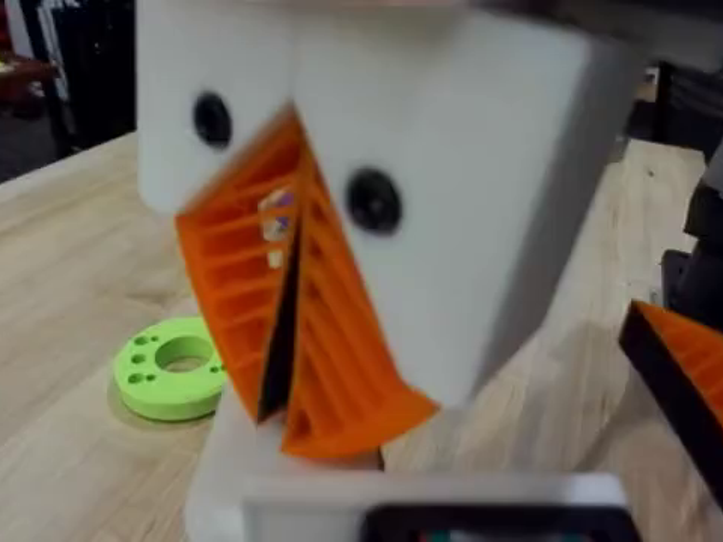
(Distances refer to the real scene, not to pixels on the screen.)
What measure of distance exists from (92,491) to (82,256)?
0.868ft

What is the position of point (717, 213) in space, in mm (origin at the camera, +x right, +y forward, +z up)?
(263, 399, 43)

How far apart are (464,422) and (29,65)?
152.5cm

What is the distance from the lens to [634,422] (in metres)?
0.373

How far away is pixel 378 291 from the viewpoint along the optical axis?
3.96 inches

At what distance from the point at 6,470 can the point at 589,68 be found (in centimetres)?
37.0

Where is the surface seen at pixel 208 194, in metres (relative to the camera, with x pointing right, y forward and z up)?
(-0.036, 0.131, 0.018)

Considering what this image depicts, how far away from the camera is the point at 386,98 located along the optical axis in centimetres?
8.8

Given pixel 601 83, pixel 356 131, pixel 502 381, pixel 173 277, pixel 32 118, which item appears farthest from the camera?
pixel 32 118

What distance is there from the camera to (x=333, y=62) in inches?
3.67

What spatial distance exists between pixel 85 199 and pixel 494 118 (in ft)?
2.036

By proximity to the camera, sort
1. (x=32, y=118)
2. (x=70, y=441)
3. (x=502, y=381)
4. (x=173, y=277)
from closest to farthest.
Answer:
(x=70, y=441) < (x=502, y=381) < (x=173, y=277) < (x=32, y=118)

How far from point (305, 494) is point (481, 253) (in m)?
0.054

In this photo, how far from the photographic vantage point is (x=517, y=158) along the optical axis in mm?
77

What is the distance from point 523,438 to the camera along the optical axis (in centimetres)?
35.6

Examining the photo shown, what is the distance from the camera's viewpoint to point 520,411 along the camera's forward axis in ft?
1.234

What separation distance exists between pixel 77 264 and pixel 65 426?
19.8 centimetres

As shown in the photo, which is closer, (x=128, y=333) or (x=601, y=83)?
(x=601, y=83)

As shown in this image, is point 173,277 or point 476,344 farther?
point 173,277

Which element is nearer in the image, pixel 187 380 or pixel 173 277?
pixel 187 380

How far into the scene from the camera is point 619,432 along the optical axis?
1.193 ft

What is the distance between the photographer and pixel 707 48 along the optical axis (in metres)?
0.079

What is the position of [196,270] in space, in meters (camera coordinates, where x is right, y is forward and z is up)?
(-0.045, 0.150, 0.000)
